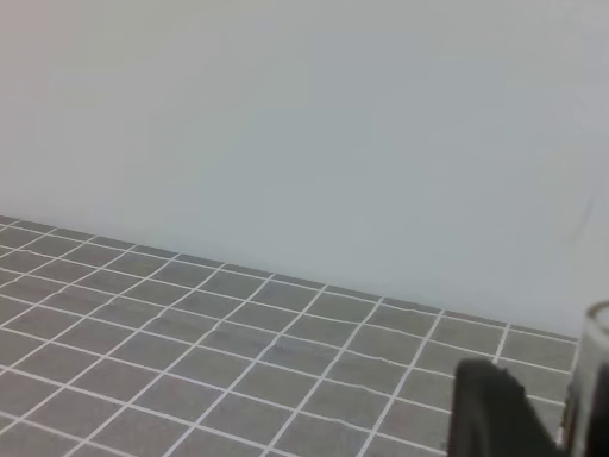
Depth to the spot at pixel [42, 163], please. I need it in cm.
69.5 cm
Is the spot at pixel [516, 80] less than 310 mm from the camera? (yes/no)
No
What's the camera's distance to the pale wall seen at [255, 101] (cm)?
57.4 cm
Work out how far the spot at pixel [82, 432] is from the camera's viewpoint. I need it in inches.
16.1 in
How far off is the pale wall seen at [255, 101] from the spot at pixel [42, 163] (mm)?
250 mm
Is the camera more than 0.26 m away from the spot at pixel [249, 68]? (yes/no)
Yes
